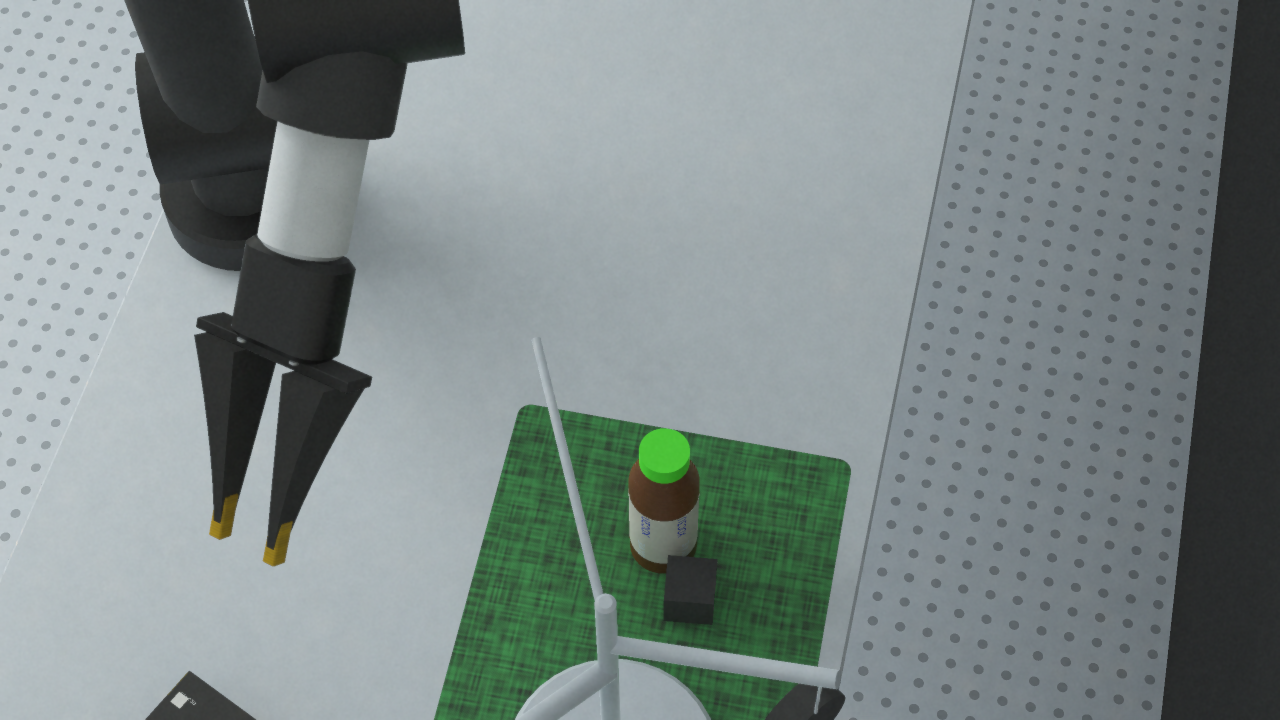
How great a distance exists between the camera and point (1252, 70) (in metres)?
2.10

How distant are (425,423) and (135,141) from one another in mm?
1014

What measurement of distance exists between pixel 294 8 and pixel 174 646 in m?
0.49

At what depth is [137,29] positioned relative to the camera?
3.957 ft

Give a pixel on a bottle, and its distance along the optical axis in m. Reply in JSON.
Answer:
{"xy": [663, 500], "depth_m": 1.202}

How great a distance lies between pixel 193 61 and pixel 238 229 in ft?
0.61

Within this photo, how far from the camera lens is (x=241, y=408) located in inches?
40.96

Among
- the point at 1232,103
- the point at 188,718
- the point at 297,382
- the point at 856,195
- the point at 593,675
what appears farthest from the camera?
the point at 1232,103

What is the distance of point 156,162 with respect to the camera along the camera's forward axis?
1304mm

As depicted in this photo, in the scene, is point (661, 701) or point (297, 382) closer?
point (297, 382)

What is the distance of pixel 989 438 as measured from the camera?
2.02m

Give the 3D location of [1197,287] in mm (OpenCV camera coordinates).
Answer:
(583, -76, 2115)

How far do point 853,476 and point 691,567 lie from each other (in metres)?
0.14

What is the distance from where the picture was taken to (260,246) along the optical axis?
3.295 feet

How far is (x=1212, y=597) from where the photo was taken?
1.73 meters

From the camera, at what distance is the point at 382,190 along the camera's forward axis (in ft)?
4.72

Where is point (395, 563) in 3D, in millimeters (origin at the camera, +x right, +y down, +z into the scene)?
(-155, 129, 1285)

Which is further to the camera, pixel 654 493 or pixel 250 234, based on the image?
pixel 250 234
